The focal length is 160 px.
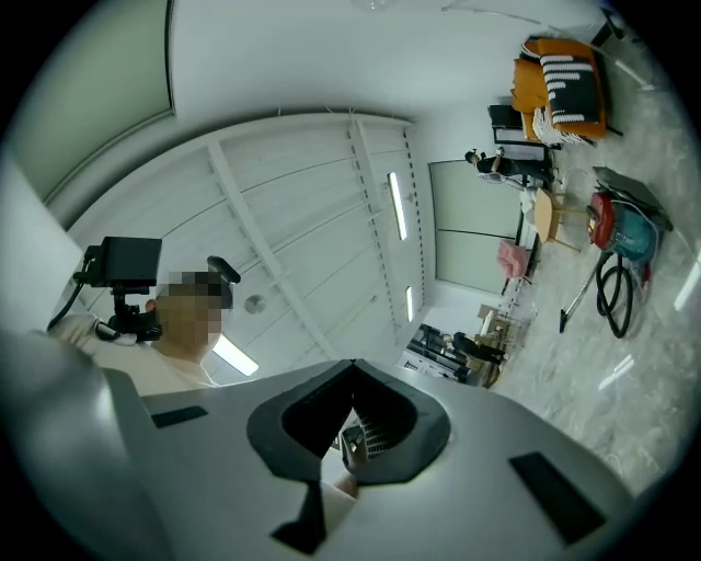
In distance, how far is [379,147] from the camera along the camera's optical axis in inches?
98.70

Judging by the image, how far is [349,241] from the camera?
2.56 metres

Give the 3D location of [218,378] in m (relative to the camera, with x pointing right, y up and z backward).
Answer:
(-1.628, -1.187, -1.558)

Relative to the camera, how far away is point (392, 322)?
428.4 cm

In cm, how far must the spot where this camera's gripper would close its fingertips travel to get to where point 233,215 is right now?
184.6

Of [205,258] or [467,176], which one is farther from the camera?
[467,176]

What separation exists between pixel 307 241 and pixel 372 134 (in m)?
2.28

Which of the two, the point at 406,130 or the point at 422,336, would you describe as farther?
the point at 422,336

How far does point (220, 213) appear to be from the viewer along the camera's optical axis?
4.207 ft

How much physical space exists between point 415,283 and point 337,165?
12.621ft

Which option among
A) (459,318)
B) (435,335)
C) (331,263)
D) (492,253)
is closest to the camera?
(331,263)

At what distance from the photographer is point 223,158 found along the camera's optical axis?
1016mm

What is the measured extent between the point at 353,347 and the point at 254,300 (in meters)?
2.39

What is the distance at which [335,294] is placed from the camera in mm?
2597

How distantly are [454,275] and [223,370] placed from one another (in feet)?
18.86

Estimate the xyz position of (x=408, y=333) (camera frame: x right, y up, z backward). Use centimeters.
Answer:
(185.4, -165.7, -508.3)

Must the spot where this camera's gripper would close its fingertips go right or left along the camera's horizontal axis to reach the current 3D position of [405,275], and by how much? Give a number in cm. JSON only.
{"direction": "right", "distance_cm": 143.9}

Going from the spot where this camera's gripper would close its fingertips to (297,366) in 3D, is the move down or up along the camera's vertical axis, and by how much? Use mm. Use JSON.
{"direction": "down", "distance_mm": 1253}

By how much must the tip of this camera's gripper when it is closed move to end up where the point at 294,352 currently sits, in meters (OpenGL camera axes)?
(-0.821, -0.974, -2.162)

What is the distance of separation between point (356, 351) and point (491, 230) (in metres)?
4.21

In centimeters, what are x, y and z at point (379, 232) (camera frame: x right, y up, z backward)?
(52.5, 89.9, -292.0)

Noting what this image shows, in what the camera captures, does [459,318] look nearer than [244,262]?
No

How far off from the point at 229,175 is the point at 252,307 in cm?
119.9

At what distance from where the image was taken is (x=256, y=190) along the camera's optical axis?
1.46 m

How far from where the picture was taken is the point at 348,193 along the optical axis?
230.8cm

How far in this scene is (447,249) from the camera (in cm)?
431.4

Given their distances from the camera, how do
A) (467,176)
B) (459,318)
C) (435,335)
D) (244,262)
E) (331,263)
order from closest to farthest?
(244,262) < (331,263) < (467,176) < (459,318) < (435,335)
